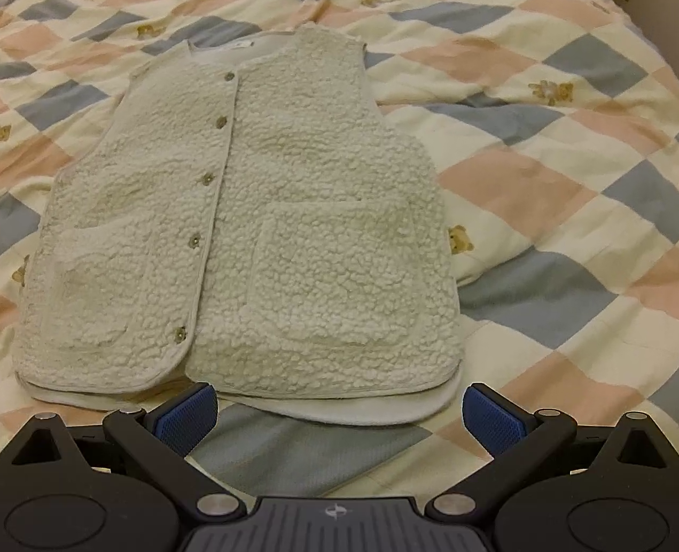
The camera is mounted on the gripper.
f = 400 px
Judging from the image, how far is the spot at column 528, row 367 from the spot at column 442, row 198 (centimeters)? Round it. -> Roughly 19 cm.
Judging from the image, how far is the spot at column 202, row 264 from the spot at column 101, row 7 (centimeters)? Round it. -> Roughly 85 cm.
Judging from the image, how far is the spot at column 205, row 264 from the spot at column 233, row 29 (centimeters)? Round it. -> Roughly 48 cm.
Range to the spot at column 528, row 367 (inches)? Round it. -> Close to 13 in.
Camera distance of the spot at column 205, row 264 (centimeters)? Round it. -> Looks like 35 cm.
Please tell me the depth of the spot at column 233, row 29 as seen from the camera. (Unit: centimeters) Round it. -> Somewhere near 58 cm.
